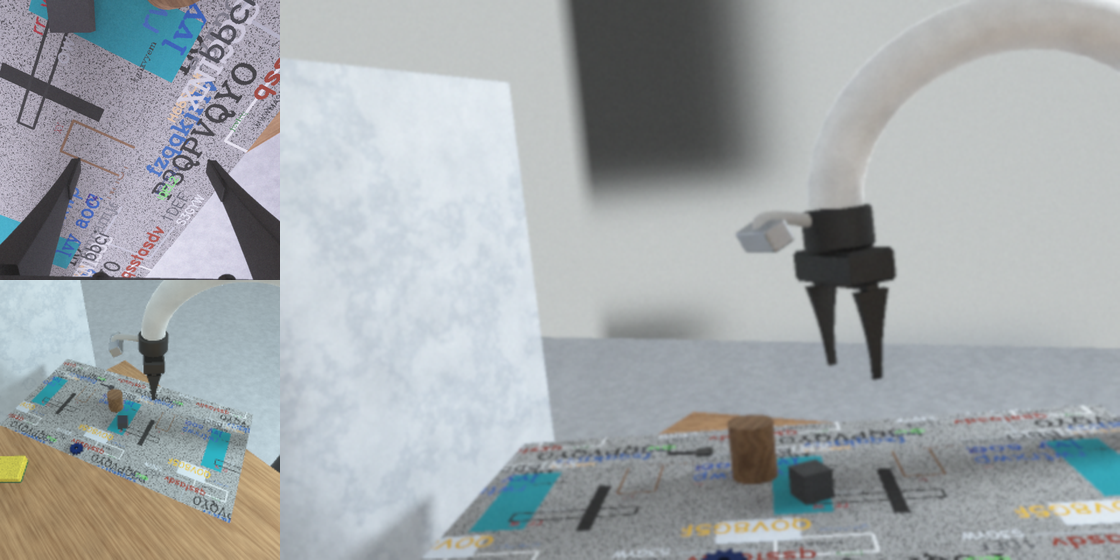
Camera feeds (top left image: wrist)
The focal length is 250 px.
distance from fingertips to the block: 12.0 cm.
